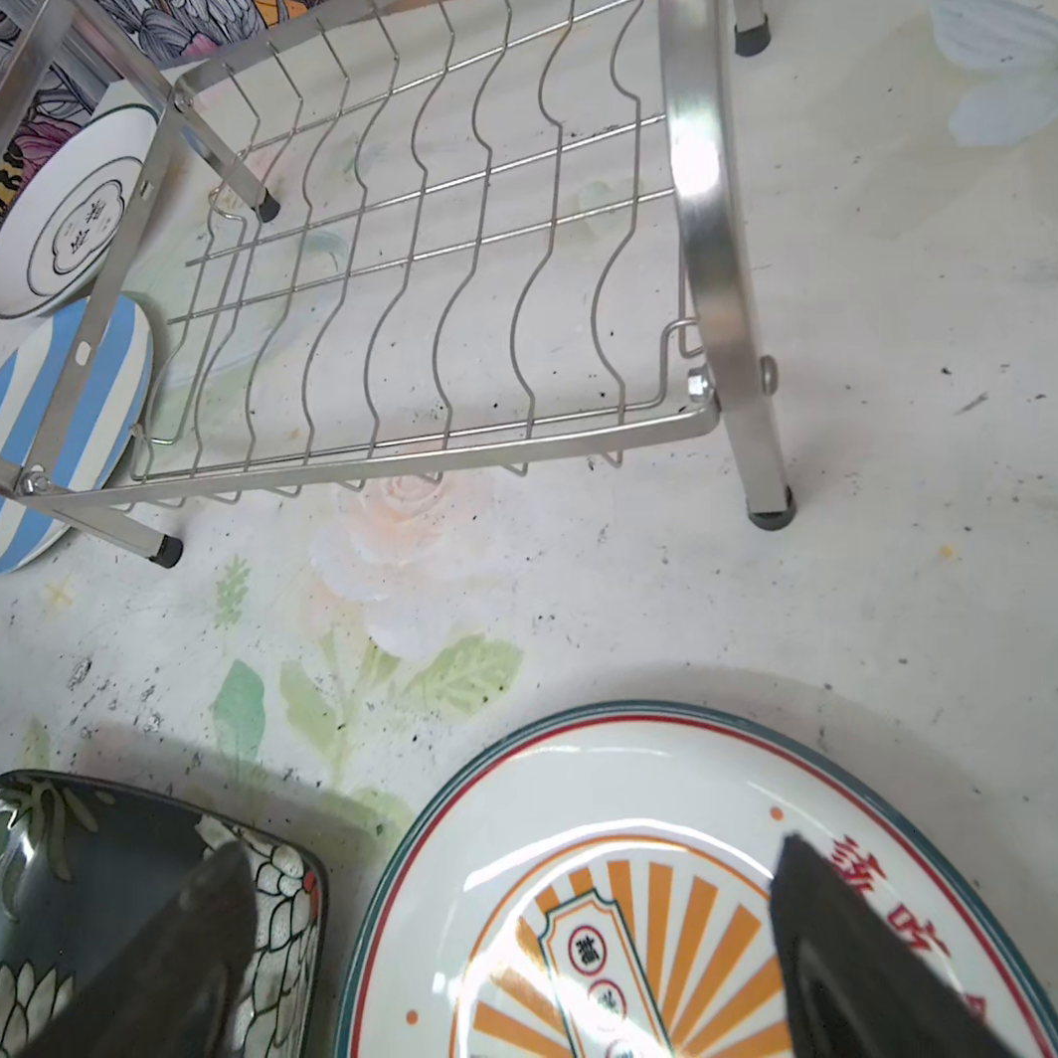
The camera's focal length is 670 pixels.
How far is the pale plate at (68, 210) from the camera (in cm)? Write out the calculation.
True size ≈ 18.1 cm
Edges: (19, 316), (111, 111)
Apparent size = √((111 − 19)² + (316 − 111)²) = 225 px
Distance = focal length × true size / apparent size = 670 × 18.1 / 225 = 53.9 cm
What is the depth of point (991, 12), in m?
0.278
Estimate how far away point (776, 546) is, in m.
0.237
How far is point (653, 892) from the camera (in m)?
0.214
